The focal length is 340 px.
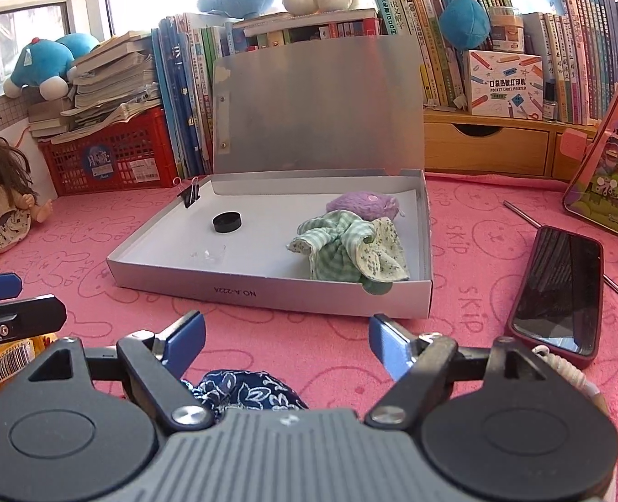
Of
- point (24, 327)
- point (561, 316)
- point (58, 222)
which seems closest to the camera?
point (24, 327)

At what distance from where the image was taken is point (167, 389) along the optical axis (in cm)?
6.4

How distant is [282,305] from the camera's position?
0.26 meters

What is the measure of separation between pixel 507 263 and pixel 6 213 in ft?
2.49

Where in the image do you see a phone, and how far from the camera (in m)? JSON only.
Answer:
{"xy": [559, 287], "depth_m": 0.224}

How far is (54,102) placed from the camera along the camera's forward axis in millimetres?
502

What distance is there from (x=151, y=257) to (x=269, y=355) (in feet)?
0.64

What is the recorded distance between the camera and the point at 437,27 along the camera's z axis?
1.346ft

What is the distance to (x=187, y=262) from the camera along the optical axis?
1.118 ft

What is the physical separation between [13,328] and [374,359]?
0.22 metres

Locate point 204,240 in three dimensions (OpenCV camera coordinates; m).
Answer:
(-0.119, -0.011, 0.374)

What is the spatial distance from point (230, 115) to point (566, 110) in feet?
1.72

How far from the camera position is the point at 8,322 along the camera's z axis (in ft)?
0.37

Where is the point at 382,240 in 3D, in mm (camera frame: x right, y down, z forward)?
(58, -8, 263)

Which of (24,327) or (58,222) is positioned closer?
(24,327)

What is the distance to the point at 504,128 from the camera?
0.41 m

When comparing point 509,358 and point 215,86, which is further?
point 215,86

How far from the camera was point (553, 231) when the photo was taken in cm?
28.4
